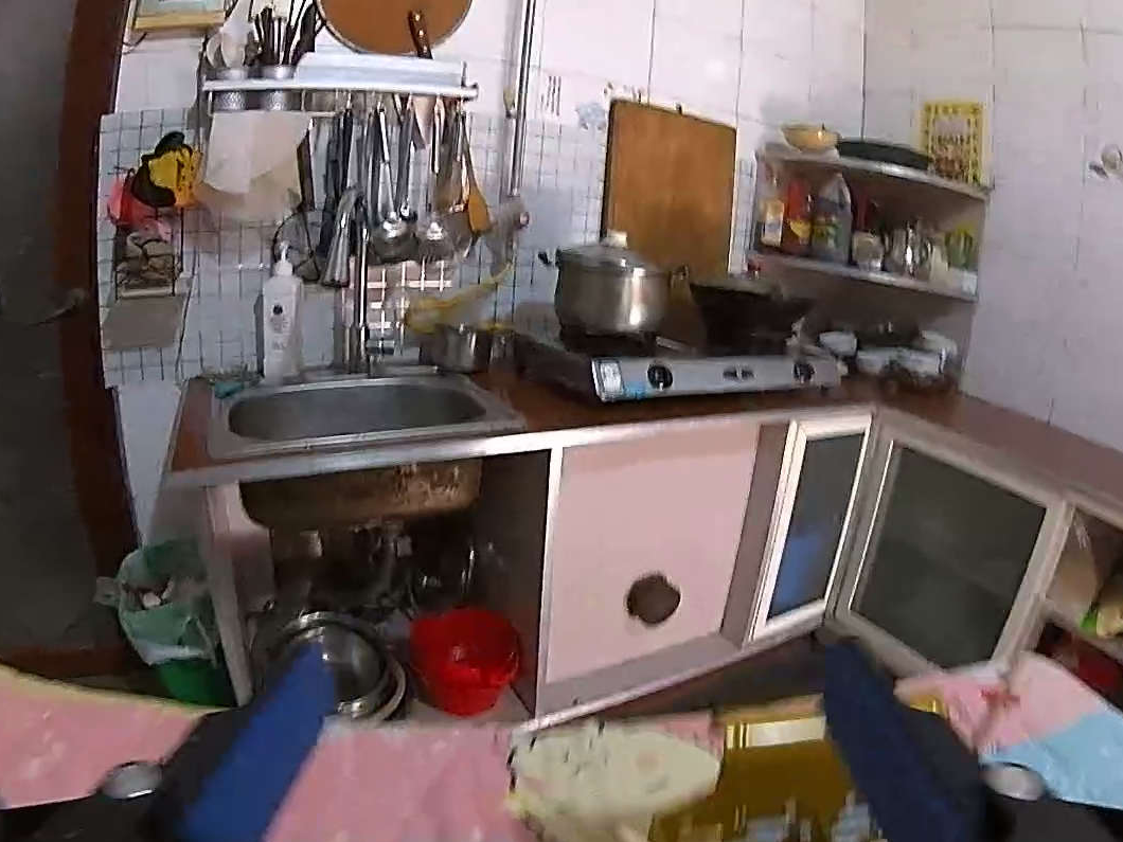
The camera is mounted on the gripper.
(1) How far does the red bucket lie from the point of view of this shot, in m? No need to be exact.
Solution: 1.3
(2) Planning a pinch grasp: is the pot located at (x=609, y=291) narrower than the 0.1 meters finger gap? Return a boolean.
Solution: False
